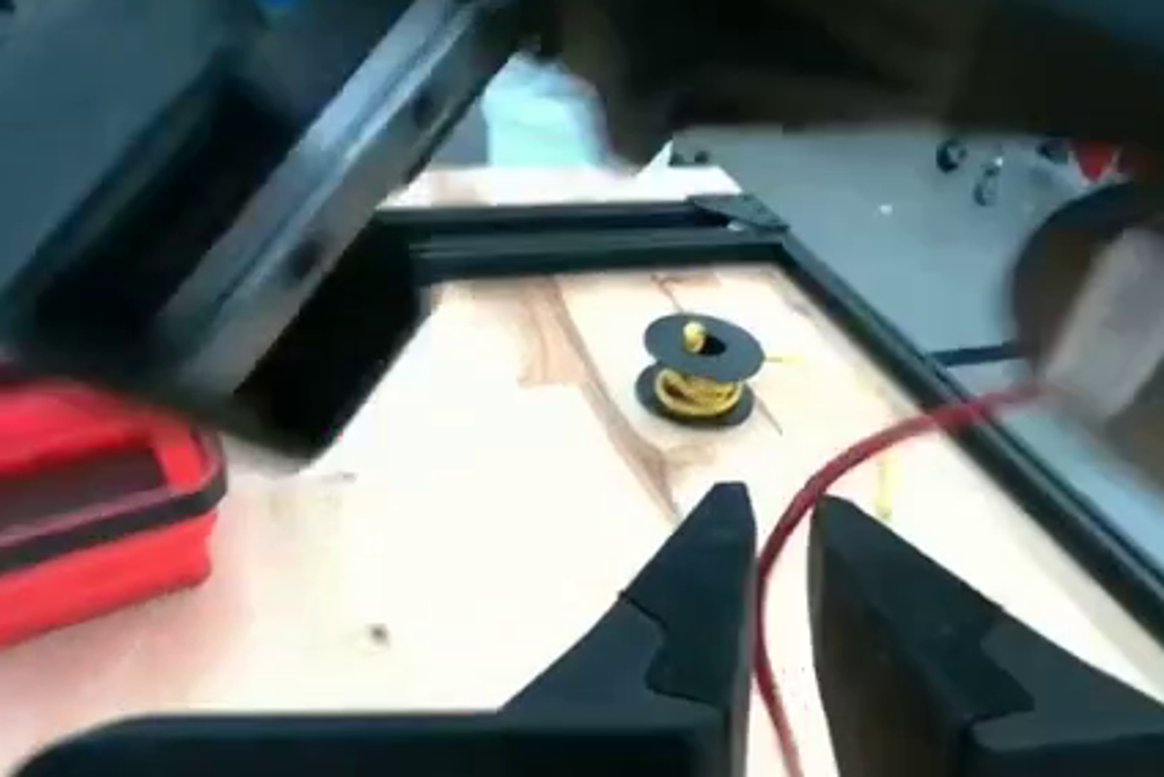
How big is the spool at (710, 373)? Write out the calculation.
Physical span ≈ 5.2 cm
Opposite edges: (651, 363), (749, 380)
Span in the image = √((749 − 651)² + (380 − 363)²) = 99 px
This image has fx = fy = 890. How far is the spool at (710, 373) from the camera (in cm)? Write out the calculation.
Distance = focal length × physical span / span in the image = 890 × 5.2 / 99 = 46.7 cm
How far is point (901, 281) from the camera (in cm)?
251.8
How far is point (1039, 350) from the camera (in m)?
0.101
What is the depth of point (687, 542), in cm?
8.8
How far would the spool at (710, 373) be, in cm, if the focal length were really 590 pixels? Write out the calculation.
Distance = focal length × physical span / span in the image = 590 × 5.2 / 99 = 31.0 cm
